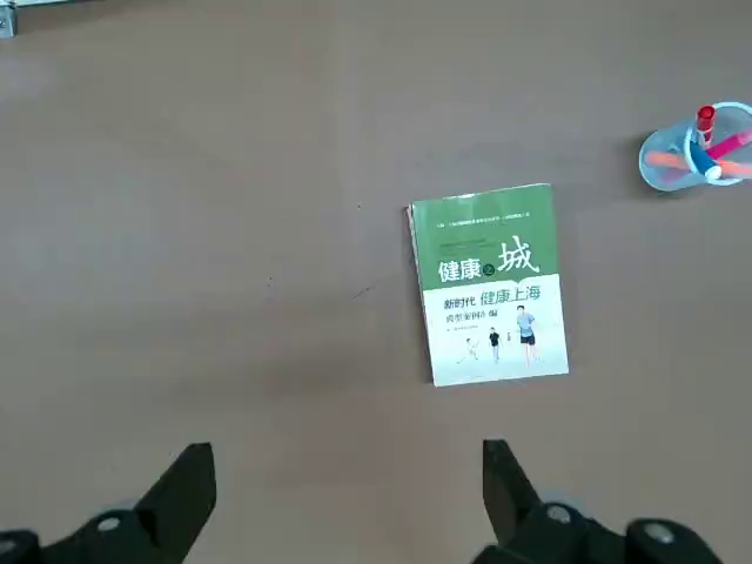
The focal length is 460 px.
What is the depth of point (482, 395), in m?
0.629
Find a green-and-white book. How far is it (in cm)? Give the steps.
Location: (490, 283)
Endpoints: (479, 193), (497, 380)
Span in pixels = √((497 - 479)² + (380 - 193)²) = 188 px
Physical span ≈ 24.0 cm
Distance = focal length · physical span / span in pixels = 460 · 24.0 / 188 = 58.7 cm
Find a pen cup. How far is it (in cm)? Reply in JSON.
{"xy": [696, 145], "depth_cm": 52.5}
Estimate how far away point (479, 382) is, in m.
0.627
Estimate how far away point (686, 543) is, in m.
0.085
